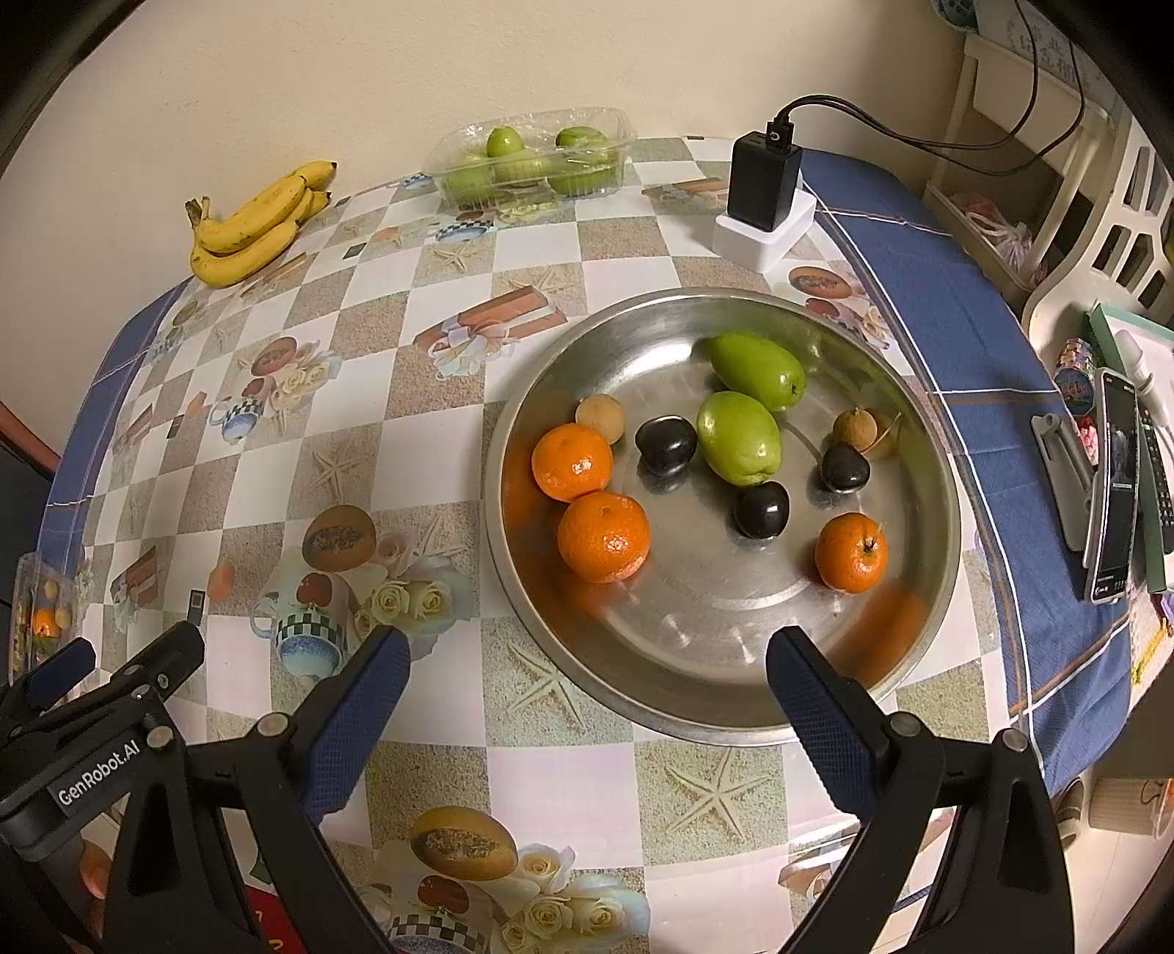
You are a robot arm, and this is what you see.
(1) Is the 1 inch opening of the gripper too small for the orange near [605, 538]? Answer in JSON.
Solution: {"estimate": true}
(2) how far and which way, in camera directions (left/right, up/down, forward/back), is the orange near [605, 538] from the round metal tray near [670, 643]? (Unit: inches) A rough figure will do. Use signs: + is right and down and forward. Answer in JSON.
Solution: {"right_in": -1, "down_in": -2, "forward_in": 0}
